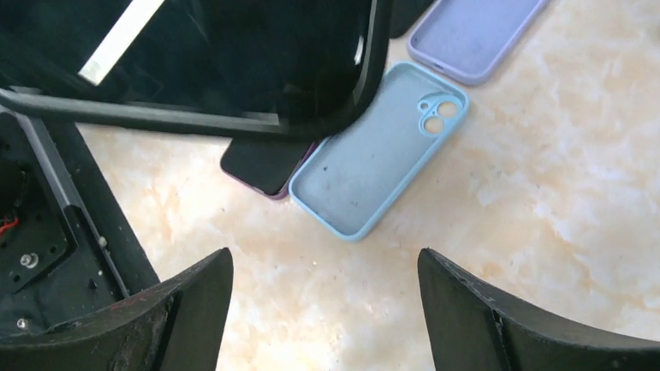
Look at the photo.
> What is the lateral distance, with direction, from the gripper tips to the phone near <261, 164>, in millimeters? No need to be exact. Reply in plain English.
Close to 58 millimetres to the left.
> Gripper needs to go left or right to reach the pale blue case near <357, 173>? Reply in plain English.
right
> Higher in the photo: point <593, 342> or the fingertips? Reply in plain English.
The fingertips are higher in the photo.
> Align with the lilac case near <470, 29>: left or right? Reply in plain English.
Right, I think.
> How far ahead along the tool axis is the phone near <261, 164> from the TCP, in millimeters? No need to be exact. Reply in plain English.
About 149 millimetres.
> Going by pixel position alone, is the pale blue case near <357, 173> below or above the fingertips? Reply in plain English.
In the image, the pale blue case near <357, 173> is above the fingertips.
